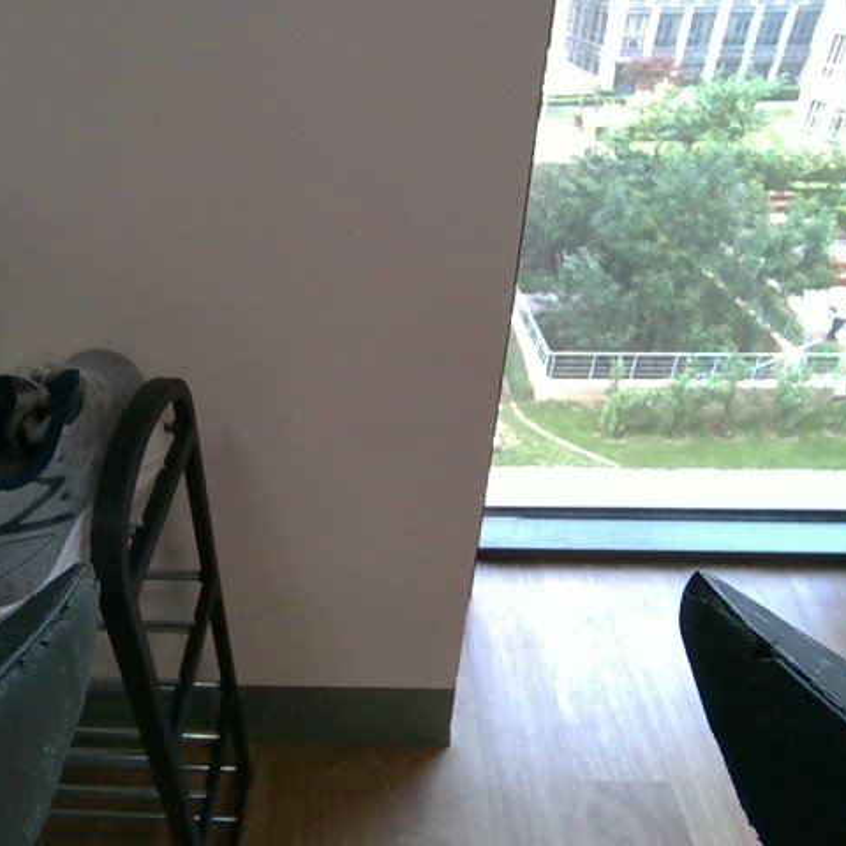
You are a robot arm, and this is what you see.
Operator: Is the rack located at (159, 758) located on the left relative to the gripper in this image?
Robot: Yes.
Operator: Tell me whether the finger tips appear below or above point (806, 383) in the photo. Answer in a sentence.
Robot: The finger tips appear below point (806, 383) in the photo.
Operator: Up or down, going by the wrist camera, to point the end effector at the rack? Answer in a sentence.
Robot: Go down.
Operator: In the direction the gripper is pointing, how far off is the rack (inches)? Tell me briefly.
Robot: Approx. 8 inches.
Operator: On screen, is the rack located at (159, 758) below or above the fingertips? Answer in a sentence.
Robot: In the photo, the rack located at (159, 758) is below the fingertips.
